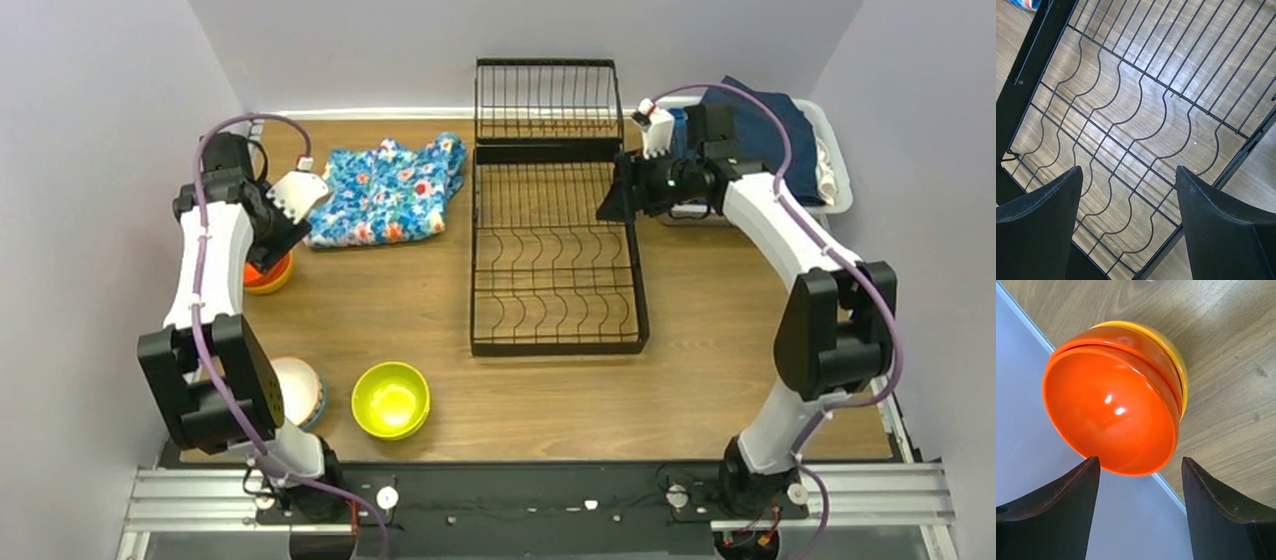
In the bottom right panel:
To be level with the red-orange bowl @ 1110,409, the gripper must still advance 7.0 cm.
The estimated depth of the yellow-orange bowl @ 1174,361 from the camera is 18.9 cm.
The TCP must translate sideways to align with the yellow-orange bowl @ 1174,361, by 2.4 cm right.
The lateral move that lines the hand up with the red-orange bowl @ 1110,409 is 2.7 cm left.
